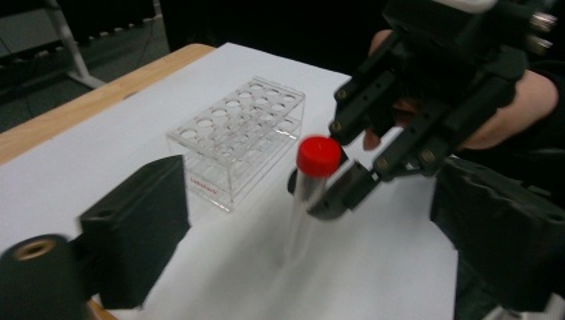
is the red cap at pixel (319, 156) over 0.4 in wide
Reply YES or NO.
YES

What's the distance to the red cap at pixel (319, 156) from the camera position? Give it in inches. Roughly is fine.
5 in

